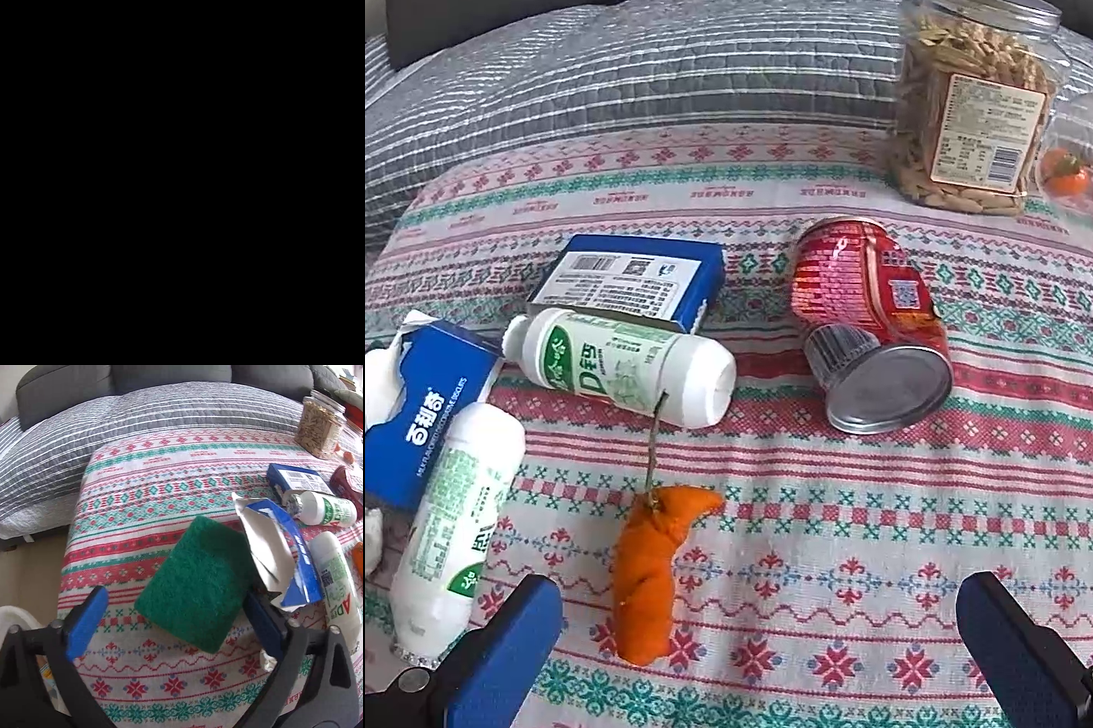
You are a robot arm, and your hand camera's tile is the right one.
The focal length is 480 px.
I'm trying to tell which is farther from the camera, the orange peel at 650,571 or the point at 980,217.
The point at 980,217.

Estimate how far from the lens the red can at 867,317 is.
18.3 centimetres.

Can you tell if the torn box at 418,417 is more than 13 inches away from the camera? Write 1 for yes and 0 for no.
0

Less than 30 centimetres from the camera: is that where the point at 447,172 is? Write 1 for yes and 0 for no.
0

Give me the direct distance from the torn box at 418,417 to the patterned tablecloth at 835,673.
21.1 centimetres.

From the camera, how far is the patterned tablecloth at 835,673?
13.4 centimetres.

